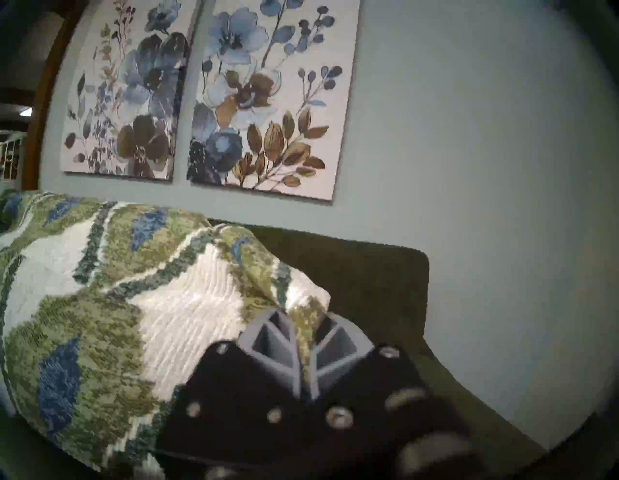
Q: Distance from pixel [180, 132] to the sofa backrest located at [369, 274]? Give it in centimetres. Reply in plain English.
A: My estimate is 96.2 cm.
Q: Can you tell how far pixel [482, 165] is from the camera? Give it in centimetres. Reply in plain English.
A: Pixel [482, 165] sits about 82.8 cm away.
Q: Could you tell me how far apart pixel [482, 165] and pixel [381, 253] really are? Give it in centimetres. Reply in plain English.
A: It's about 62.6 cm.
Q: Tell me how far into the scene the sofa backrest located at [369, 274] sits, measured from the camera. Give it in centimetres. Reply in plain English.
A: 57.4 cm from the camera.
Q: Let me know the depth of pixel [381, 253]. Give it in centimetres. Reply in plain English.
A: The camera is 60.5 cm from pixel [381, 253].
